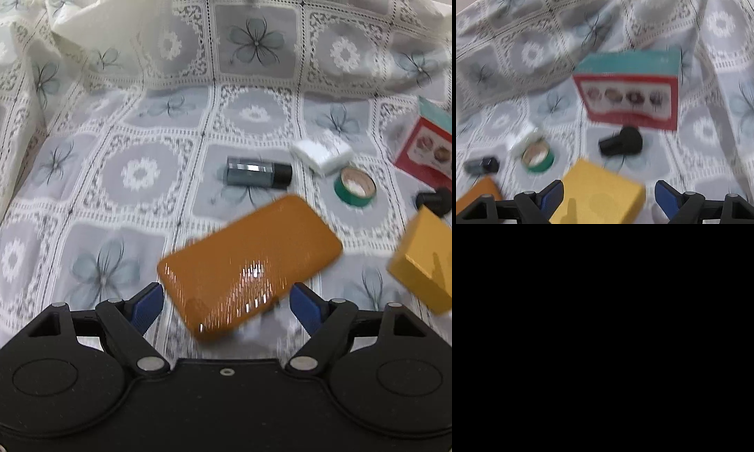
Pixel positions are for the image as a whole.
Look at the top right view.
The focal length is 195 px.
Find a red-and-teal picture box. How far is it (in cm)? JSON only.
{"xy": [629, 93], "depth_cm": 24.0}
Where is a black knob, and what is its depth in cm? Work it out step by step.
Location: (622, 143)
Opposite edges: (598, 143), (642, 139)
Apparent size = √((642 − 598)² + (143 − 139)²) = 44 px
True size ≈ 5.7 cm
Depth = focal length × true size ÷ apparent size = 195 × 5.7 ÷ 44 = 25.3 cm
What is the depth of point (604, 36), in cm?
30.3
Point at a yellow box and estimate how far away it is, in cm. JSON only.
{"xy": [599, 203], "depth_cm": 17.8}
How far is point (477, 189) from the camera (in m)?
0.227
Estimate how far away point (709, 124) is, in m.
0.253
